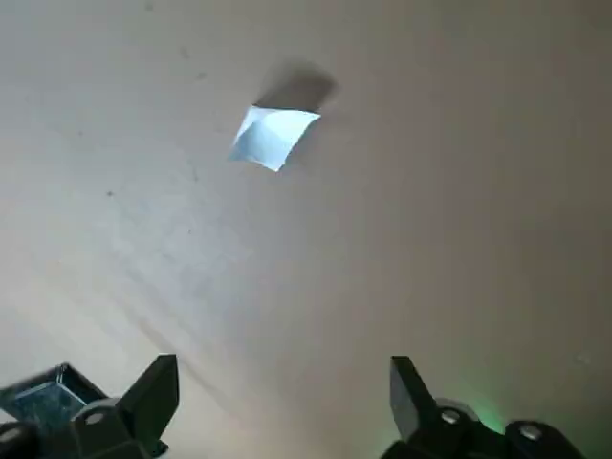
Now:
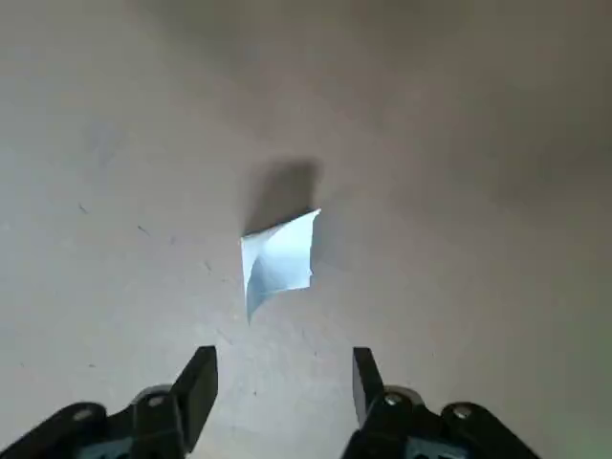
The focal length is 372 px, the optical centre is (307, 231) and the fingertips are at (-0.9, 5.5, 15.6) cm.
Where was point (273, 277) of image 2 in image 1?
[257, 148]
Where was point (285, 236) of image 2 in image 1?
[284, 119]
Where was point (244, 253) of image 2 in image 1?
[249, 114]
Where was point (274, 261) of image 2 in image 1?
[266, 133]
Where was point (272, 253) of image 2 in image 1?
[268, 126]
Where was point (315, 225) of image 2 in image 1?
[309, 127]
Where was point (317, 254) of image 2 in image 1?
[297, 152]
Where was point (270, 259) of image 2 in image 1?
[264, 129]
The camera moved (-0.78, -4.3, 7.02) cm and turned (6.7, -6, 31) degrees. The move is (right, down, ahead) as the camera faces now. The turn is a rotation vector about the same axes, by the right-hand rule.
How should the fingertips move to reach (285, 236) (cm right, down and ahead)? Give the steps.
Match in image 1: (284, 119)
Lens distortion: small
Corrected for the turn = (284, 119) rotated by (-6.7, 6, -31) degrees = (280, 180)
Disparity in y = 180 − 236 = -56 px
Pixels from centre = 180 − 231 = -51 px
Depth = (focal length × move down − pixels from centre × move ahead) ÷ disparity = (372 × (-4.3) − (-51) × 7.02) ÷ (-56) = (-1599.6 − (-358.02)) ÷ (-56) = -1241.58 ÷ (-56) = 22.2 cm
Right of the camera = (x − centre x) × depth ÷ focal length = (285 − 307) × 22.2 ÷ 372 = -1.3 cm
Down from the camera = (y − centre y) × depth ÷ focal length = (236 − 231) × 22.2 ÷ 372 = 0.3 cm
Offset = (right, down, depth) − fingertips = (-1.3, 0.3, 22.2) − (-0.9, 5.5, 15.6) = (-0.4, -5.2, 6.6) cm
Would the fingertips close on that exact spot? no
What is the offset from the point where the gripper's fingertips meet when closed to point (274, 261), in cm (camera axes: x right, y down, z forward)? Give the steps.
Match in image 1: (266, 133)
Lens distortion: small
Corrected for the turn = (266, 133) rotated by (-6.7, 6, -31) degrees = (272, 201)
Disparity in y = 201 − 261 = -60 px
Pixels from centre = 201 − 231 = -30 px
Depth = (focal length × move down − pixels from centre × move ahead) ÷ disparity = (372 × (-4.3) − (-30) × 7.02) ÷ (-60) = (-1599.6 − (-210.6)) ÷ (-60) = -1389 ÷ (-60) = 23.1 cm
Right of the camera = (x − centre x) × depth ÷ focal length = (274 − 307) × 23.1 ÷ 372 = -2.0 cm
Down from the camera = (y − centre y) × depth ÷ focal length = (261 − 231) × 23.1 ÷ 372 = 1.9 cm
Offset = (right, down, depth) − fingertips = (-2.0, 1.9, 23.1) − (-0.9, 5.5, 15.6) = (-1.1, -3.6, 7.5) cm
Would the fingertips close on that exact spot? no
